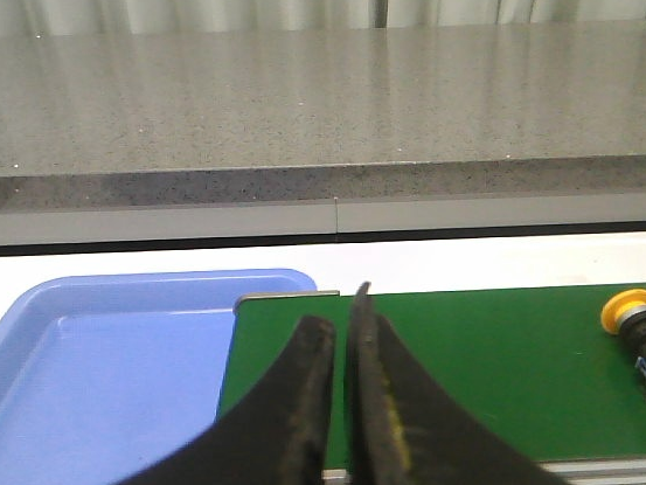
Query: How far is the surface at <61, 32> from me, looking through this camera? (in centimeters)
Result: 112.0 centimeters
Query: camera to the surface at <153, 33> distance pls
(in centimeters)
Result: 112.3 centimeters
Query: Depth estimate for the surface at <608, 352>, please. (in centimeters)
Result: 37.4 centimeters
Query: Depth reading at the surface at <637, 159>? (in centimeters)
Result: 57.5 centimeters
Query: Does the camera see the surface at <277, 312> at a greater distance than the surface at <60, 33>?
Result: no
